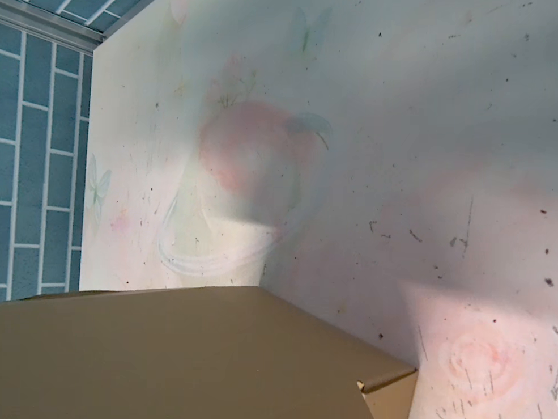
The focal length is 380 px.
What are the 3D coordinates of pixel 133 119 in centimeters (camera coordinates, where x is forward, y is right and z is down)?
(55.1, -19.2, -10.8)

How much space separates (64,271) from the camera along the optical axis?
2.389 ft

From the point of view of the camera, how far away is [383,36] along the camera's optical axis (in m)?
0.247

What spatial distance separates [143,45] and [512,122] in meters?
0.488

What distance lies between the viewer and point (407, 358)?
206mm

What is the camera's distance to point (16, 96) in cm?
68.1

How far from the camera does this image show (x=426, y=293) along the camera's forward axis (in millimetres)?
202

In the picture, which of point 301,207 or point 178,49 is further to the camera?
point 178,49

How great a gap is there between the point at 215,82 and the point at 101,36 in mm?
449

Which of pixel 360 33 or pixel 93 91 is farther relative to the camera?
pixel 93 91

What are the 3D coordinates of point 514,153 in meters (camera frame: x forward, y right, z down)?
(0.178, 0.115, -0.025)

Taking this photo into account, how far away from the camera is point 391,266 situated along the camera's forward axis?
221mm

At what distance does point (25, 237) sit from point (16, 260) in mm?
38

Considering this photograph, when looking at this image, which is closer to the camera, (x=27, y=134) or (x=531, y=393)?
(x=531, y=393)

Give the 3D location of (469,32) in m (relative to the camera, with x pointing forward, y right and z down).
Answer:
(0.204, 0.102, -0.087)

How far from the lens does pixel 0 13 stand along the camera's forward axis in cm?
65.4

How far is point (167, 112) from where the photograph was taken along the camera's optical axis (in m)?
0.470

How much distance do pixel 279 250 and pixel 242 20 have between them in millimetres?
206

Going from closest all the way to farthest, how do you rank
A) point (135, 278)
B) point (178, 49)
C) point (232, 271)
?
point (232, 271)
point (178, 49)
point (135, 278)

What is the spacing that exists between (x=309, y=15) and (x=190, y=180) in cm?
19.5

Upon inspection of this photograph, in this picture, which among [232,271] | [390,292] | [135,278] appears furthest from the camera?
[135,278]

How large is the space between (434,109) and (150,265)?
0.373 meters

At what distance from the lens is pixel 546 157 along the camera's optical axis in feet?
0.548
